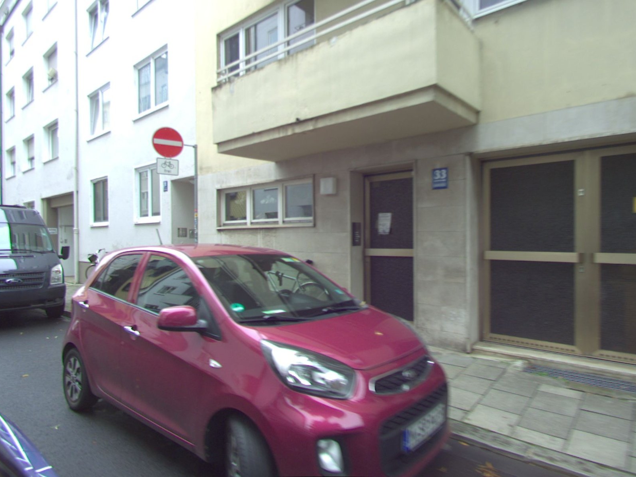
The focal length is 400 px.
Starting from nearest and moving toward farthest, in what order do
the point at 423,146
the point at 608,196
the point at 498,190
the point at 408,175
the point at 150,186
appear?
the point at 608,196 → the point at 498,190 → the point at 423,146 → the point at 408,175 → the point at 150,186

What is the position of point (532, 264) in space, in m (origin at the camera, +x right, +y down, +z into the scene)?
(2.41, 0.28, 4.41)

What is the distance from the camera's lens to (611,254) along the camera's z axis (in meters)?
3.89

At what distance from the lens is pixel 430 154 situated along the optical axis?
4.91 meters

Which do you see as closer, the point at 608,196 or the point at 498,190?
the point at 608,196

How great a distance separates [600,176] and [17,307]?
357 inches

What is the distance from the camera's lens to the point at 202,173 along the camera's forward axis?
8208mm

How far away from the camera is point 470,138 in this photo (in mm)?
4590

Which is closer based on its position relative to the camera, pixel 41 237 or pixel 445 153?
pixel 445 153

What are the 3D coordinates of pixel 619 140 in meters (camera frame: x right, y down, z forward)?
(3.02, -0.95, 3.89)

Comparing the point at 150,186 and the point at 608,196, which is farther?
the point at 150,186

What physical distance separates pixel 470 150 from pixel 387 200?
141 centimetres

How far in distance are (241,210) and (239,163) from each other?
182 centimetres

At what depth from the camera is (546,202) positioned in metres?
4.28

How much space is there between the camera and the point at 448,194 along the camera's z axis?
15.6 feet

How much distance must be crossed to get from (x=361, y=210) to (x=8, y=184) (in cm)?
2185

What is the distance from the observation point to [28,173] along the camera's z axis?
1779 cm

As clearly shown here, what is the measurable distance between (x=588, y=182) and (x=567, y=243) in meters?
0.65

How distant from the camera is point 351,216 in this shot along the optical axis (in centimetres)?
576

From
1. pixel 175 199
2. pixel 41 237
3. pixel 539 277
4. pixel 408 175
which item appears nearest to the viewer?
pixel 539 277

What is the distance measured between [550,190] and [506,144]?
2.25ft

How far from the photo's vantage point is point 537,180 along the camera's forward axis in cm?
439

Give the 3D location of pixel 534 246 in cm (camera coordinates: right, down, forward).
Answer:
(243, 8, 439)
